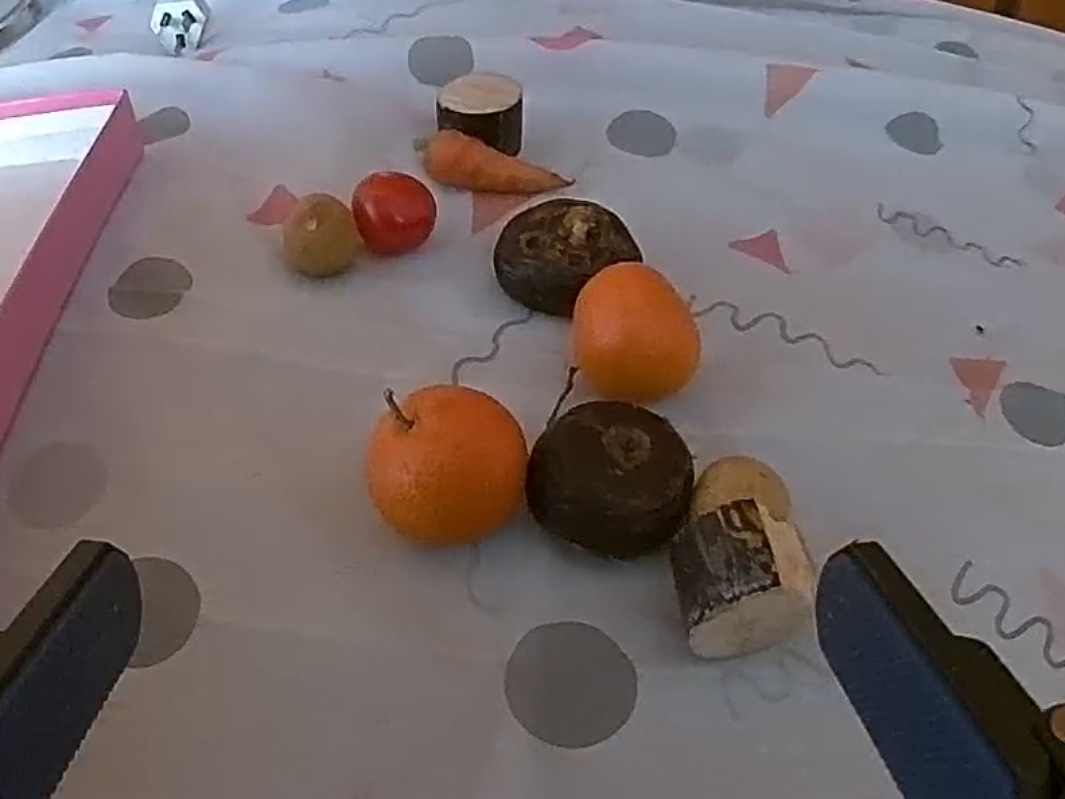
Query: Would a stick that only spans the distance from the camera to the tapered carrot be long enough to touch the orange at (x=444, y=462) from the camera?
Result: yes
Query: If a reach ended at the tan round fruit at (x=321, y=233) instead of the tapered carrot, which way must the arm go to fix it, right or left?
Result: right
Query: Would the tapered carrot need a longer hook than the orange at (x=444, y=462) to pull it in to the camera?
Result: yes
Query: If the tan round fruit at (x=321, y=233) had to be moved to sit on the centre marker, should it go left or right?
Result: right
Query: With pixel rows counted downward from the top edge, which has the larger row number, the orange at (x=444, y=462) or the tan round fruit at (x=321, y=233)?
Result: the orange
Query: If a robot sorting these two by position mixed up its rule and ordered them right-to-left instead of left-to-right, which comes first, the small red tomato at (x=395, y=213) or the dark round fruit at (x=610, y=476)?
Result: the dark round fruit
